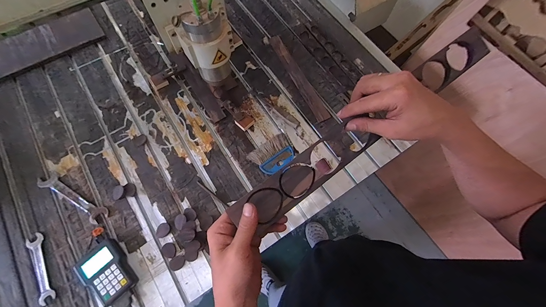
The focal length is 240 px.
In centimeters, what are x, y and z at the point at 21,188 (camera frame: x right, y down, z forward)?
(-77.9, 10.8, 72.9)

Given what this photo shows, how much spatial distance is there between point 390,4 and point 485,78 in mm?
485

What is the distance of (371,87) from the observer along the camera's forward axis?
29.8cm

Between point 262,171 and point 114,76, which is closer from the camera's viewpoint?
point 262,171

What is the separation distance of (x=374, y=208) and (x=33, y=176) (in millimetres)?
1587

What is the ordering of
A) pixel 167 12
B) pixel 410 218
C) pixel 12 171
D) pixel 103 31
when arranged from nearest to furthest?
pixel 167 12, pixel 12 171, pixel 103 31, pixel 410 218

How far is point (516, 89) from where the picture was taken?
2.802ft

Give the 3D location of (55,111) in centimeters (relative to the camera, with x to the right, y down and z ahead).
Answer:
(-75.9, -14.8, 82.2)

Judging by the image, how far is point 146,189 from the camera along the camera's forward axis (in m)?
0.736

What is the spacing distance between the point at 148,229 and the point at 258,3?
984mm

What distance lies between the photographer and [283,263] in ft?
4.505

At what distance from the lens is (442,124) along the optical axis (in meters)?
0.280

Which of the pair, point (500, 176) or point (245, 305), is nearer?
point (245, 305)

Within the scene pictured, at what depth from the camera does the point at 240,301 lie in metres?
0.266

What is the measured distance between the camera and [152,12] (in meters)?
0.572

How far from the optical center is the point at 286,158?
0.781 metres

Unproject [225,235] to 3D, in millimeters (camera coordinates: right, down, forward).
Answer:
(-57, 99, 284)

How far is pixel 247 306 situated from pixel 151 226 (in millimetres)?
536

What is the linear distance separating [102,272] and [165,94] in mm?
584

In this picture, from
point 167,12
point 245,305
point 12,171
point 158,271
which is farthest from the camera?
point 12,171

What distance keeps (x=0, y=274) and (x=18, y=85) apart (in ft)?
2.112

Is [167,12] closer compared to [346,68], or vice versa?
[167,12]

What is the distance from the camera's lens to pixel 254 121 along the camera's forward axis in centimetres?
82.8
